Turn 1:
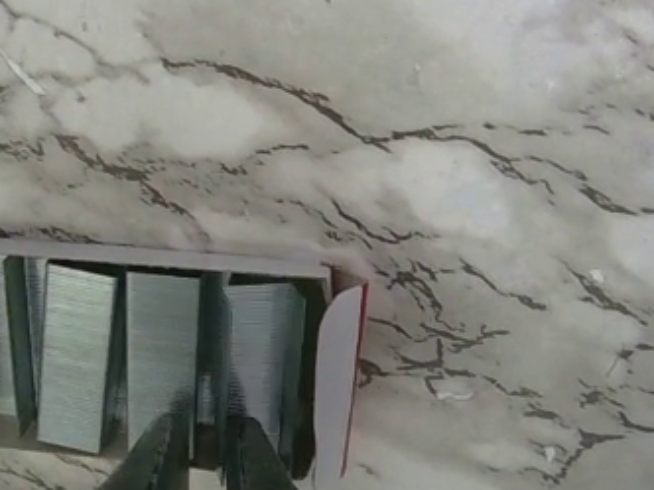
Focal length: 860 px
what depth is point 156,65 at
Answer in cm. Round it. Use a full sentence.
Point 156,65 sits 13 cm from the camera.
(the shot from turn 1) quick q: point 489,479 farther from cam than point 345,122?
yes
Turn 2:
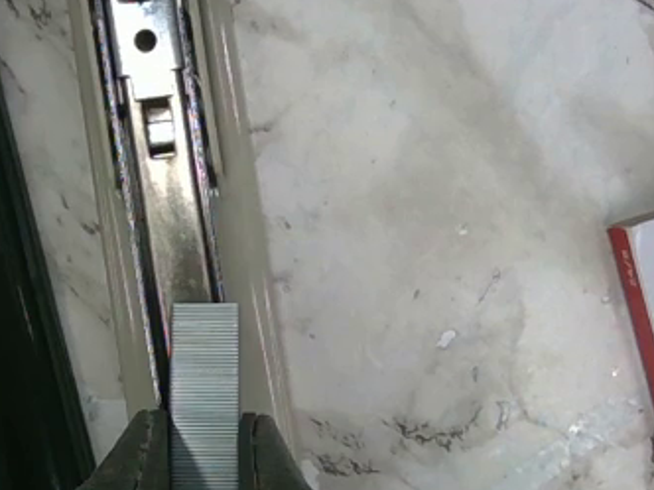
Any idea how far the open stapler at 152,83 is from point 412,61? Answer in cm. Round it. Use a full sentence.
The Euclidean distance from the open stapler at 152,83 to point 412,61 measures 6 cm.
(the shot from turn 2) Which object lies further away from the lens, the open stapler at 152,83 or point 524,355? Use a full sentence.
Between point 524,355 and the open stapler at 152,83, the one that lies farther from the camera is point 524,355.
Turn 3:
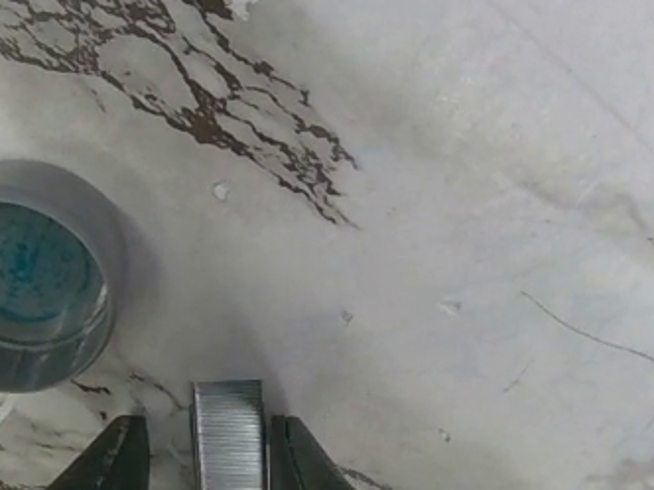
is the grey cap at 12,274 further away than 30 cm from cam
no
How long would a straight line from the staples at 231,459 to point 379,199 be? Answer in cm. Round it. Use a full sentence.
In the real scene, the staples at 231,459 and point 379,199 are separated by 5 cm, point to point.
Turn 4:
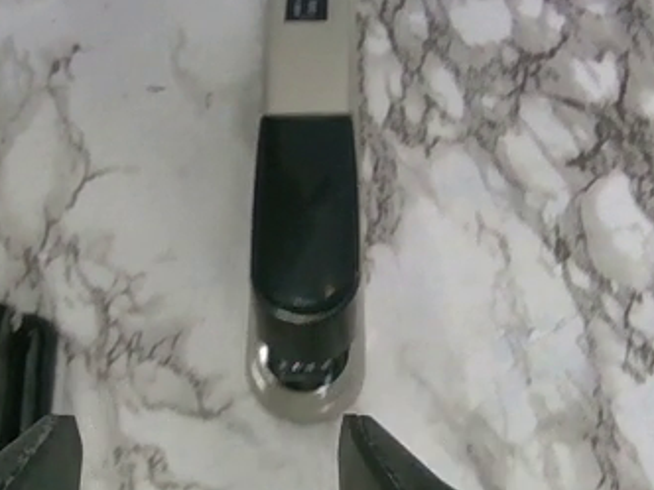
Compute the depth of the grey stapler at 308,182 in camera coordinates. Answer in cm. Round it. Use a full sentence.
The grey stapler at 308,182 has a depth from the camera of 22 cm.
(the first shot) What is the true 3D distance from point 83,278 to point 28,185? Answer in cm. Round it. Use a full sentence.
As the crow flies, point 83,278 to point 28,185 is 2 cm.
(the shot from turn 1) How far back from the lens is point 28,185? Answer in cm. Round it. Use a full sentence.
The distance from the camera to point 28,185 is 14 cm.
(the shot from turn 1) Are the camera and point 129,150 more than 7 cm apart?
yes
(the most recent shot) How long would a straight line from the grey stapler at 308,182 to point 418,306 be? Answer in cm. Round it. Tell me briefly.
Straight-line distance, the grey stapler at 308,182 to point 418,306: 7 cm.
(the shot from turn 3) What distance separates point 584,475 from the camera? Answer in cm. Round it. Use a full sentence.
Relative to the camera, point 584,475 sits at a depth of 16 cm.
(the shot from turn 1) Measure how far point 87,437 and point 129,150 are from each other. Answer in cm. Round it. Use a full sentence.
The distance separating point 87,437 and point 129,150 is roughly 5 cm.
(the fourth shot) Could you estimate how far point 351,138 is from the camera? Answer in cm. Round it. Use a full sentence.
The distance between the lens and point 351,138 is 23 cm.
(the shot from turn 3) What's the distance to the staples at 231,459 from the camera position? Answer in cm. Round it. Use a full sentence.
The camera is separated from the staples at 231,459 by 15 cm.
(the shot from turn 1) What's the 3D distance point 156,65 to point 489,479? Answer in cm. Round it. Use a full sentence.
The vector from point 156,65 to point 489,479 has a length of 9 cm.
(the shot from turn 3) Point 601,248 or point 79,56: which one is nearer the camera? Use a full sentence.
Comparing point 601,248 and point 79,56, the smaller distance from the camera belongs to point 79,56.
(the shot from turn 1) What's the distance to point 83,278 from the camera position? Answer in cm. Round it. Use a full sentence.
The estimated depth of point 83,278 from the camera is 14 cm.
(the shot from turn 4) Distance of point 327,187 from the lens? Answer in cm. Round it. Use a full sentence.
The distance from the camera to point 327,187 is 22 cm.
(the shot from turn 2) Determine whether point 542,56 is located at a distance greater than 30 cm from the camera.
no
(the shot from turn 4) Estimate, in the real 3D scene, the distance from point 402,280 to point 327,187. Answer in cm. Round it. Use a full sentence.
A string stretched from point 402,280 to point 327,187 would measure 7 cm.
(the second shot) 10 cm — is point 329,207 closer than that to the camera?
no
